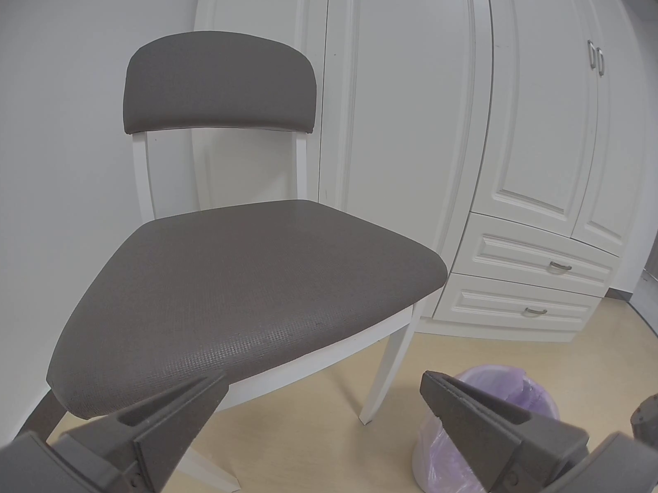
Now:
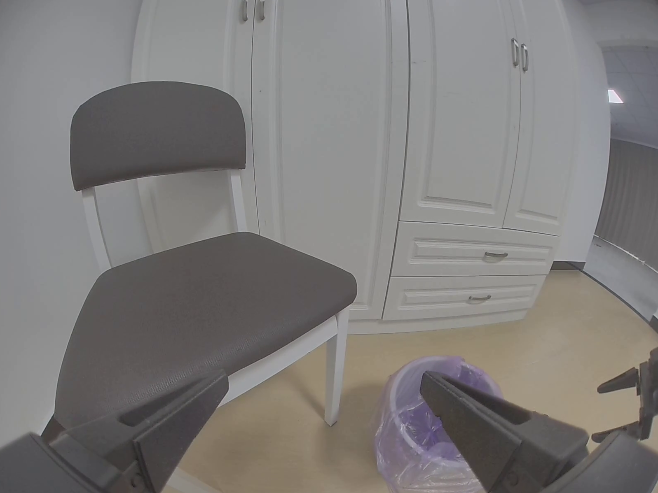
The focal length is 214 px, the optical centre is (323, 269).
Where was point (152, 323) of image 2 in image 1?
[196, 278]
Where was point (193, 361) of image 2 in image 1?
[252, 333]
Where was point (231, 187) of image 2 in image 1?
[295, 151]
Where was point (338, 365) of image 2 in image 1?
[397, 360]
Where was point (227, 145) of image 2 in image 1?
[295, 104]
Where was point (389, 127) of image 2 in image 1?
[471, 109]
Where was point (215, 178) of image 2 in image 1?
[278, 141]
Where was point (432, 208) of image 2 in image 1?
[506, 203]
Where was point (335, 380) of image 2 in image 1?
[388, 377]
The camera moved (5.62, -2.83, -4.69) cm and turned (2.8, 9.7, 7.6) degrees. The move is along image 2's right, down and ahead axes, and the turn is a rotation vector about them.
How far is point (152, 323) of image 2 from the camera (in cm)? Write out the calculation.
In image 1: (196, 278)
Lens distortion: too large to triangulate
Depth by eye ≈ 19.4 cm
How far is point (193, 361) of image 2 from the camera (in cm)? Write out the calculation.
In image 1: (252, 333)
Lens distortion: too large to triangulate
Depth by eye ≈ 15.8 cm
